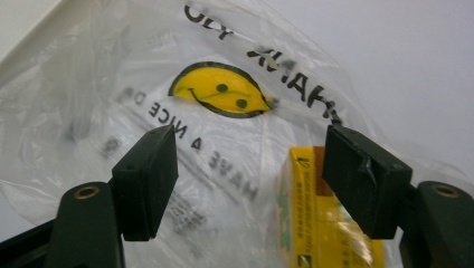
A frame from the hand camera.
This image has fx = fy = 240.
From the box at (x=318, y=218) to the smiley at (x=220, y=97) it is 0.17 m.
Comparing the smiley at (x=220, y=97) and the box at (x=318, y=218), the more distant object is the smiley.
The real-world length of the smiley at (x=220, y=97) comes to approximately 0.10 m.
